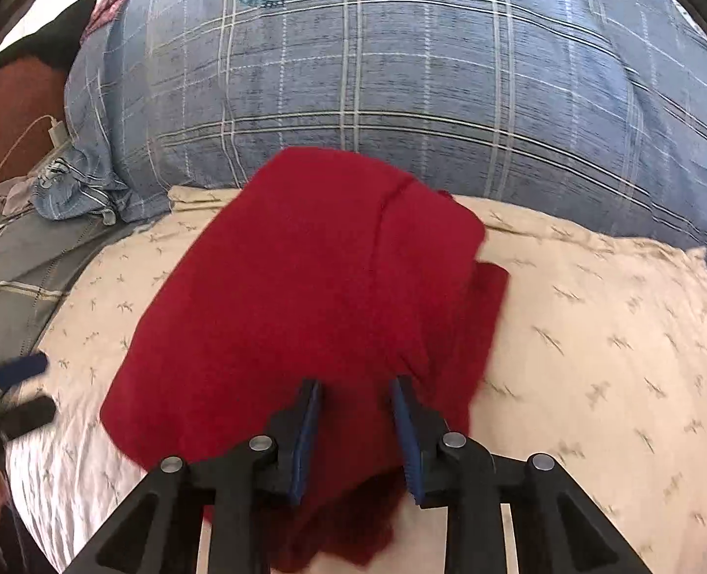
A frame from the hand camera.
How far away does point [163, 358] sit from the point where this was shot?
Options: 12.1 cm | 6.4 cm
12.1 cm
what depth is point [172, 450] at
Options: 85.2 cm | 20.6 cm | 41.9 cm | 10.1 cm
10.1 cm
Is point [372, 102] nearer the camera than point [162, 414], or is it the reverse?
Options: point [372, 102] | point [162, 414]
point [162, 414]
point [375, 117] or point [413, 507] nearer to camera
Options: point [375, 117] | point [413, 507]
point [413, 507]
